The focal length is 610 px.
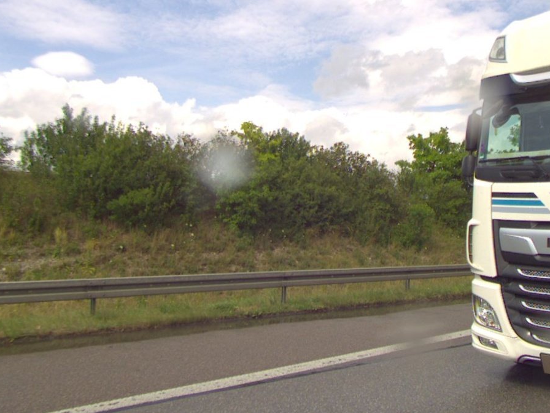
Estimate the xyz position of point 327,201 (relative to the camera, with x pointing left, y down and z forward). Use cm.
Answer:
(-201, -16, 2318)

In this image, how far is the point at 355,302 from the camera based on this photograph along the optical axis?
1255 cm

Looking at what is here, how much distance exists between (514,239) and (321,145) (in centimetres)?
2118

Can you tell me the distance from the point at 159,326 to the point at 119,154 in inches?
398

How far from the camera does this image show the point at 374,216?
2436 cm

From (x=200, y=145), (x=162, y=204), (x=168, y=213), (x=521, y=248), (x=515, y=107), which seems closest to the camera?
(x=521, y=248)

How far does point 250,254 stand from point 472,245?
1340cm

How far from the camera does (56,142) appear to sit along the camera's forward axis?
18921mm

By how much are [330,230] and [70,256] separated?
1047cm

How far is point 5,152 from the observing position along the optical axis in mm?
18037

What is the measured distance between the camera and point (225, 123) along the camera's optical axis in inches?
920

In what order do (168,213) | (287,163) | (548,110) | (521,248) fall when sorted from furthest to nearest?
1. (287,163)
2. (168,213)
3. (548,110)
4. (521,248)

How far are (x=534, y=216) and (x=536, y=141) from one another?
1.72 m

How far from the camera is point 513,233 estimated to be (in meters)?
6.00

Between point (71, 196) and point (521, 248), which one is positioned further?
point (71, 196)

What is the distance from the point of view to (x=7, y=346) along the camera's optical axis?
824cm

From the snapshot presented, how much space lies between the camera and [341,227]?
24.0 meters

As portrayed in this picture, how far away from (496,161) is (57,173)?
49.8 ft

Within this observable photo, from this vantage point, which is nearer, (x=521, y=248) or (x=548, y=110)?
(x=521, y=248)

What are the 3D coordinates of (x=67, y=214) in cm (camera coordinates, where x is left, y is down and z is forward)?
(590, 23, 1753)

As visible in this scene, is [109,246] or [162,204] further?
[162,204]

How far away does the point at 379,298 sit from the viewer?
1313 centimetres

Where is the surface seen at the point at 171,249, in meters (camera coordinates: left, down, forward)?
(2.99, 1.20, 17.68)
